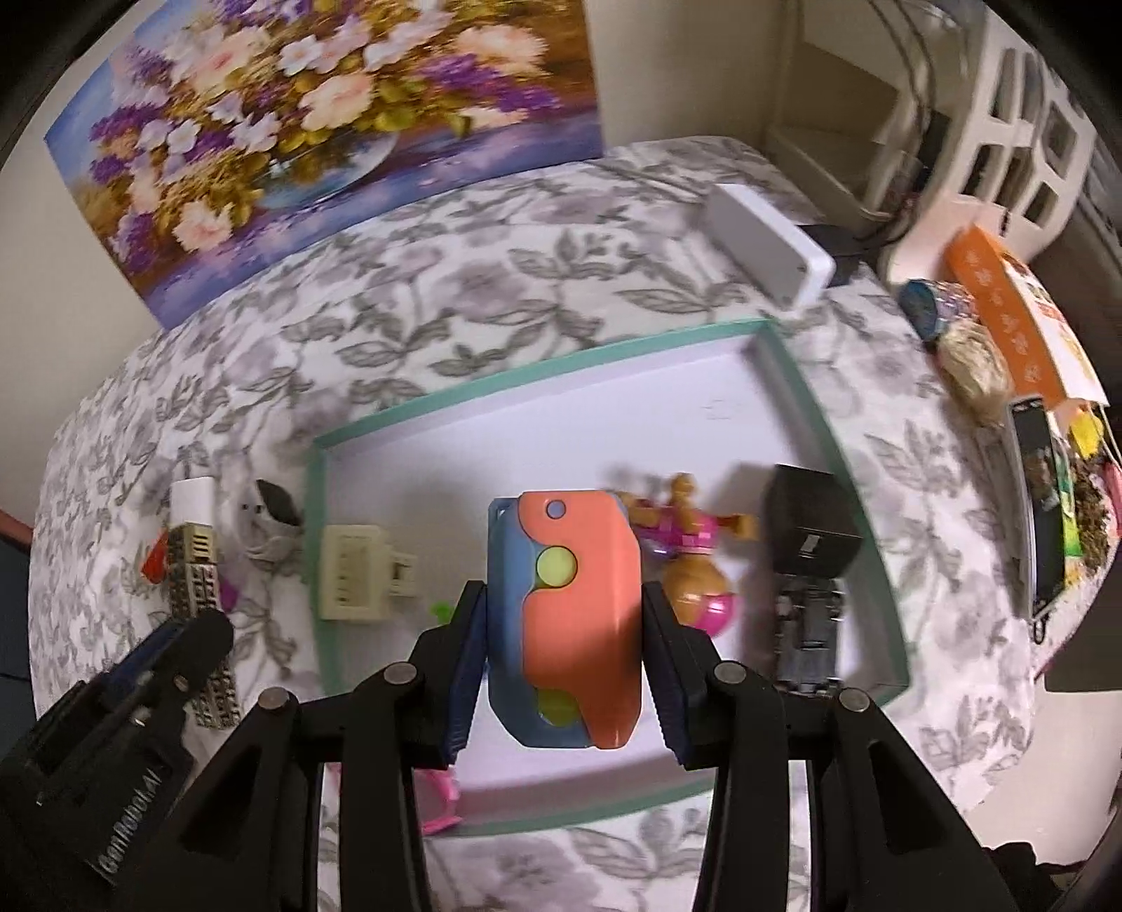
Of the pair the floral fleece cloth located at column 457, row 286 and the orange-and-blue plastic toy located at column 562, row 552, the one farther out is the floral fleece cloth.
The orange-and-blue plastic toy located at column 562, row 552 is roughly 4 centimeters across.
The tray located at column 719, row 403 sits 24 centimeters from the camera.
